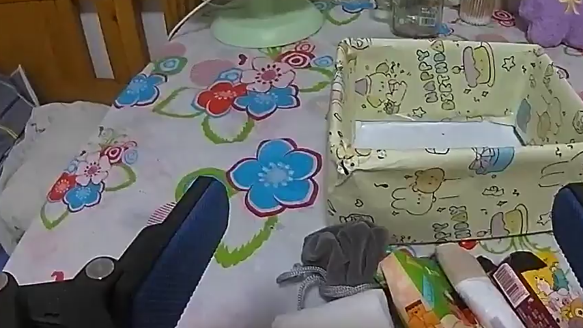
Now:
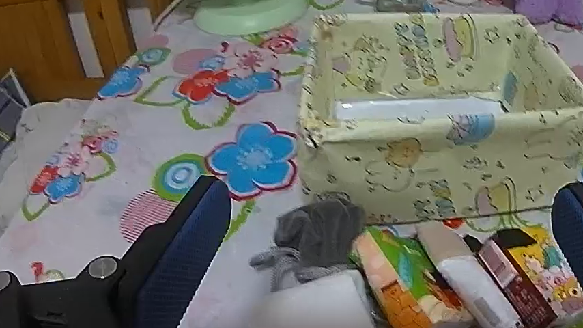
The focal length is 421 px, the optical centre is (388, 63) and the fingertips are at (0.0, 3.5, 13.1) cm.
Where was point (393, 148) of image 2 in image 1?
[419, 177]
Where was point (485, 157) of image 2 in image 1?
[502, 185]
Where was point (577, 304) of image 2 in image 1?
out of view
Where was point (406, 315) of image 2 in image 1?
out of view
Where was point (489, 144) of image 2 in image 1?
[507, 174]
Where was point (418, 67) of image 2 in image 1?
[436, 92]
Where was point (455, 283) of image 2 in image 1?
[472, 302]
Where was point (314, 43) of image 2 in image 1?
[340, 67]
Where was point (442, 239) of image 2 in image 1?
[459, 260]
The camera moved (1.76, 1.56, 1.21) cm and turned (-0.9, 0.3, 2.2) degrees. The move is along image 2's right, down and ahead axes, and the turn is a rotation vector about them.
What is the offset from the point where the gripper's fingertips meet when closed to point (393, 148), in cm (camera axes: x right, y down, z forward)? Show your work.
Same point in image 1: (419, 177)
Lens distortion: small
With the camera's turn undone = (419, 177) rotated by (0.9, -0.3, -2.2) degrees = (421, 169)
Disparity in x = 421 - 393 = 28 px
Pixels from centre = 421 - 388 = 33 px
Depth = (focal length * move right - pixels from centre * move ahead) / disparity = (421 * 1.76 - 33 * 1.21) / 28 = (740.96 - 39.93) / 28 = 701.03 / 28 = 25.0 cm
Right of the camera = (x - centre x) * depth / focal length = (393 - 388) * 25.0 / 421 = 0.3 cm
Down from the camera = (y - centre y) * depth / focal length = (148 - 63) * 25.0 / 421 = 5.0 cm
From the fingertips = (right, down, depth) - fingertips = (0.3, 5.0, 25.0) - (0.0, 3.5, 13.1) = (0.3, 1.5, 11.9) cm
If I closed now, would that point be between the fingertips? no
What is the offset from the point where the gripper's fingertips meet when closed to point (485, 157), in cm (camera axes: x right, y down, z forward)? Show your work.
Same point in image 1: (502, 185)
Lens distortion: too large to triangulate
Estimated depth ~ 25.8 cm
Right of the camera ~ 6.1 cm
Down from the camera ~ 5.9 cm
From the fingertips = (right, down, depth) - fingertips = (6.1, 5.9, 25.8) - (0.0, 3.5, 13.1) = (6.1, 2.4, 12.7) cm
If I closed now, would that point be between the fingertips? no
